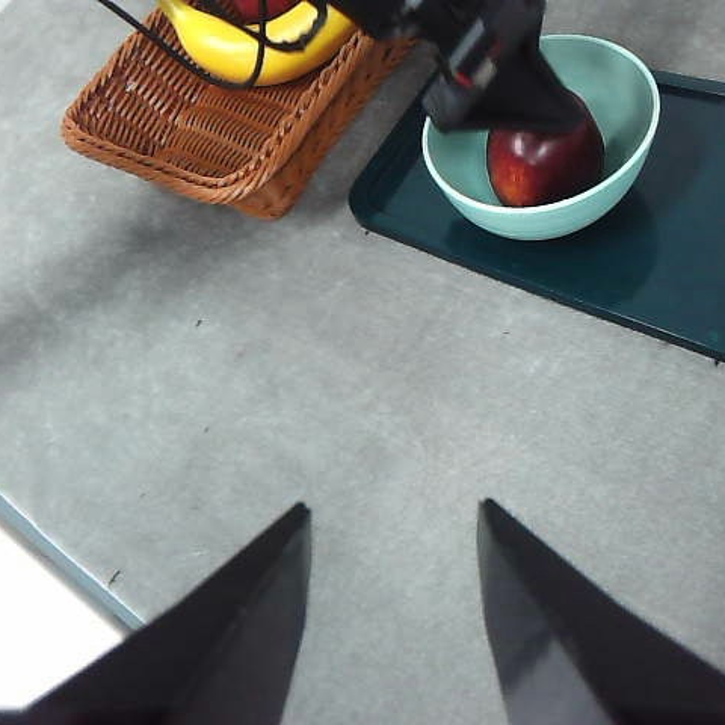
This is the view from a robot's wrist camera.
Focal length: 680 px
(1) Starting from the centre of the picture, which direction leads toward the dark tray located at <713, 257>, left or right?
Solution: right
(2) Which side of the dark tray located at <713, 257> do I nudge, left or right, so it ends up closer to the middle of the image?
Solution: right
